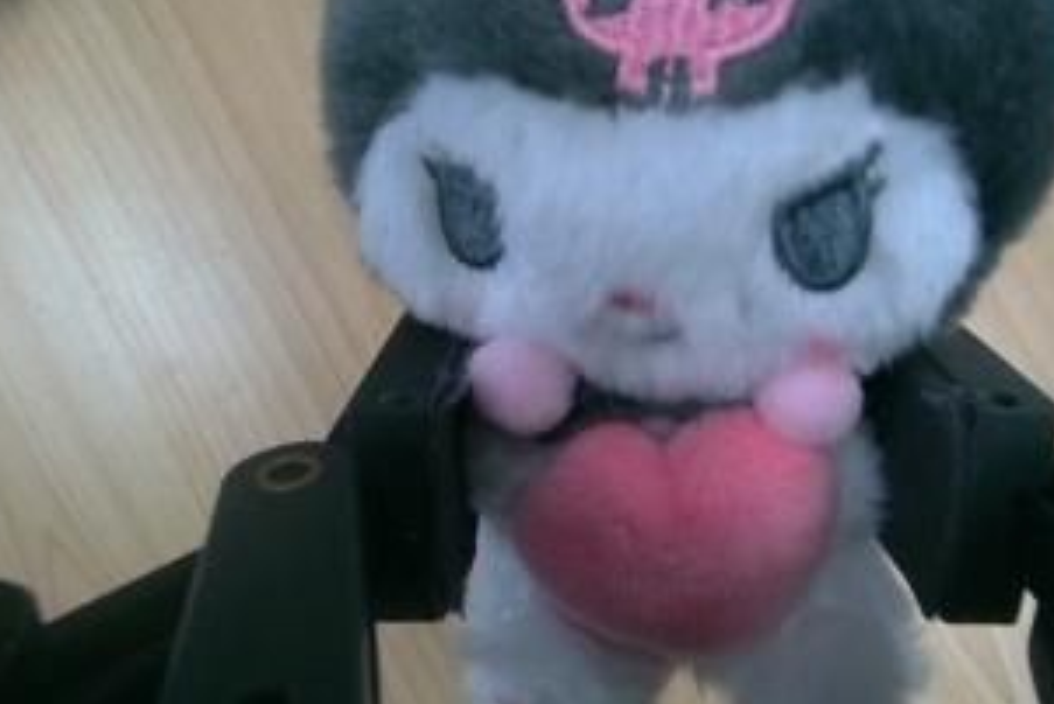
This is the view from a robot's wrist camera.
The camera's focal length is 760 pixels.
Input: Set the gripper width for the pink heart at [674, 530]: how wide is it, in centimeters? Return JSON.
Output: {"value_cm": 2.0}
